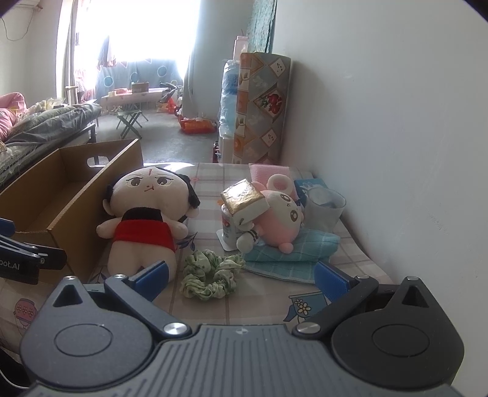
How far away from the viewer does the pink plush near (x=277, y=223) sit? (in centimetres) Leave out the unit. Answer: 33.7
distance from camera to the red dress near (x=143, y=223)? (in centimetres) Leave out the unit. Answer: 29.7
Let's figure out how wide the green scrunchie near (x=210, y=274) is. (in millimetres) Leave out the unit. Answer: 70
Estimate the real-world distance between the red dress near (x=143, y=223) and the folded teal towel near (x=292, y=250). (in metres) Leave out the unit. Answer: 0.222
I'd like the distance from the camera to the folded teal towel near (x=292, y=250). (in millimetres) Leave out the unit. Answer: 335
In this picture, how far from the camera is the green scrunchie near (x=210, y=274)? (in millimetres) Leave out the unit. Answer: 296
